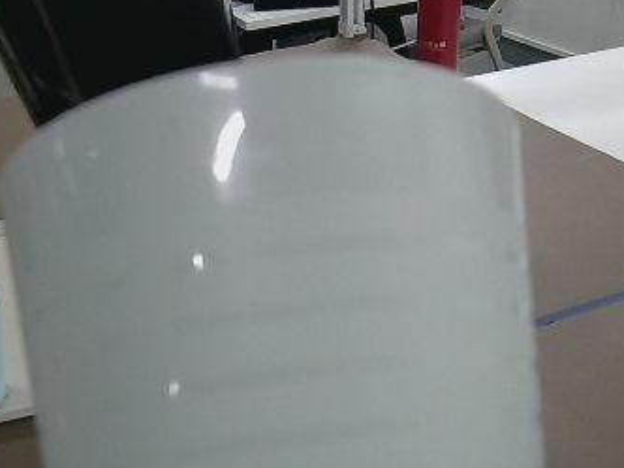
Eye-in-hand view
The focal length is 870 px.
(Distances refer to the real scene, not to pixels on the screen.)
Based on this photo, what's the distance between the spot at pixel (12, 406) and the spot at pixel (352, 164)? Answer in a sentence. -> The vector from the spot at pixel (12, 406) to the spot at pixel (352, 164) has a length of 53.4 cm.
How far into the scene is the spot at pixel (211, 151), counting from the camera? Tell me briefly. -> The spot at pixel (211, 151) sits 13.0 cm from the camera.
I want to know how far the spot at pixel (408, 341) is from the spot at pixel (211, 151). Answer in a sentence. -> distance from the spot at pixel (408, 341) to the spot at pixel (211, 151) is roughly 4.1 cm
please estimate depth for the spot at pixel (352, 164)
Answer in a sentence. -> From the lens, the spot at pixel (352, 164) is about 13.3 cm away.
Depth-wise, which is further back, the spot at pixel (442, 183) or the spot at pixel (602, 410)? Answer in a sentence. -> Given the spot at pixel (442, 183) and the spot at pixel (602, 410), the farther one from the lens is the spot at pixel (602, 410).
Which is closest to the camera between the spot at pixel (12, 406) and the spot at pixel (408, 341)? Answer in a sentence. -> The spot at pixel (12, 406) and the spot at pixel (408, 341) differ in depth, and the closer of them is the spot at pixel (408, 341).
